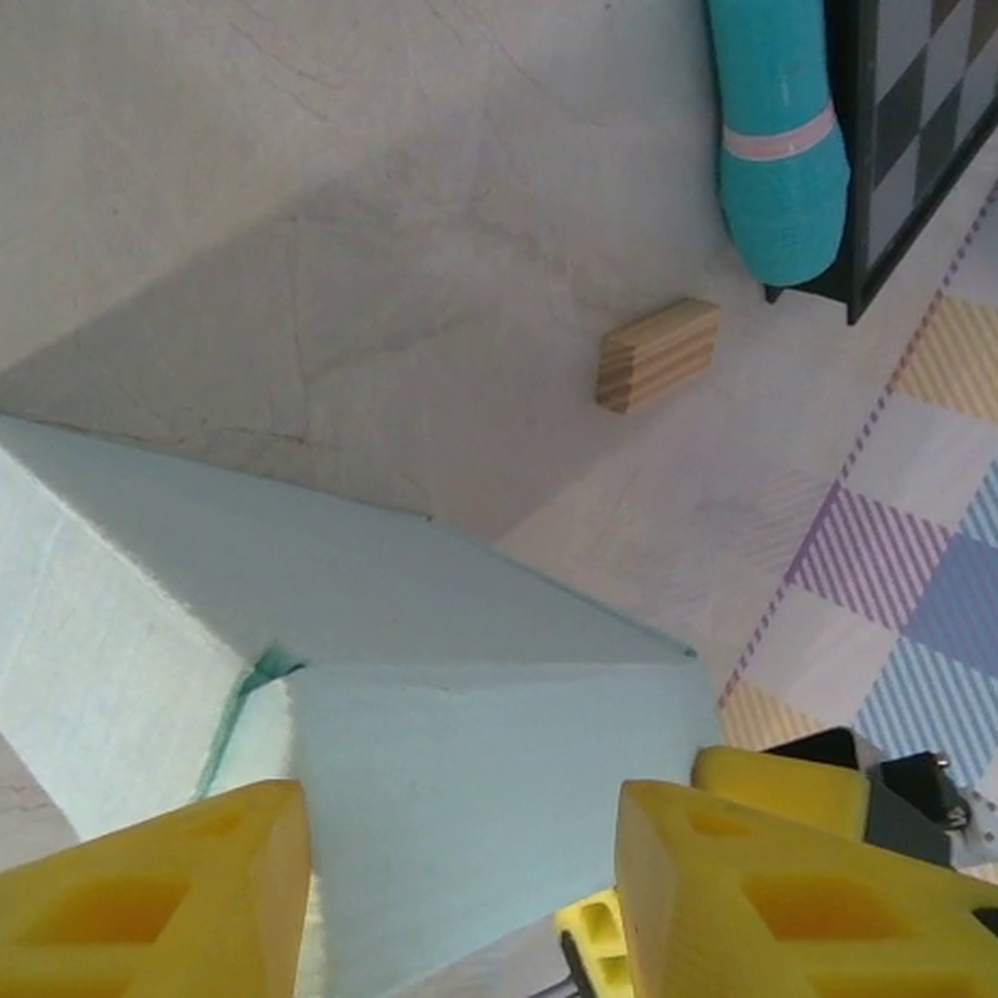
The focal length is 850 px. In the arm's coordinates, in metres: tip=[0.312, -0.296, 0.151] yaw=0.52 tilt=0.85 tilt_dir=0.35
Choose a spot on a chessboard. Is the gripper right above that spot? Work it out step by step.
Chessboard: at (928, 63)
Spot straight below the gripper: (336, 730)
Offset right in the image ≈ 0.355 m
Offset up in the image ≈ 0.044 m
Image right, in the arm's axes = (cos(yaw), sin(yaw)) = (cos(0.52), sin(0.52)) = (0.868, 0.497)
Image up, in the arm's axes = (-sin(yaw), cos(yaw)) = (-0.497, 0.868)
Move = offset right * image right + offset up * image up = 0.355 * (0.868, 0.497) + 0.044 * (-0.497, 0.868) = (0.286, 0.215) m
Target = tip + move = (0.312, -0.296) + (0.286, 0.215) = (0.598, -0.081) m
Length of the move = sqrt(0.286^2 + 0.215^2) = 0.358 m
Lined up (within 0.02 m)? 0.358 >= 0.02, so no
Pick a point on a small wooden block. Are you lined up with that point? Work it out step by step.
Small wooden block: at (666, 348)
Spot straight below the gripper: (336, 730)
Offset right in the image ≈ 0.235 m
Offset up in the image ≈ -0.047 m (as if seen from straight overhead; perspective puts the point's pixel above the landing spot)
Image right, in the arm's axes = (cos(yaw), sin(yaw)) = (cos(0.52), sin(0.52)) = (0.868, 0.497)
Image up, in the arm's axes = (-sin(yaw), cos(yaw)) = (-0.497, 0.868)
Move = offset right * image right + offset up * image up = 0.235 * (0.868, 0.497) + (-0.047) * (-0.497, 0.868) = (0.227, 0.076) m
Target = tip + move = (0.312, -0.296) + (0.227, 0.076) = (0.539, -0.220) m
Length of the move = sqrt(0.227^2 + 0.076^2) = 0.239 m
Lined up (within 0.02 m)? 0.239 >= 0.02, so no
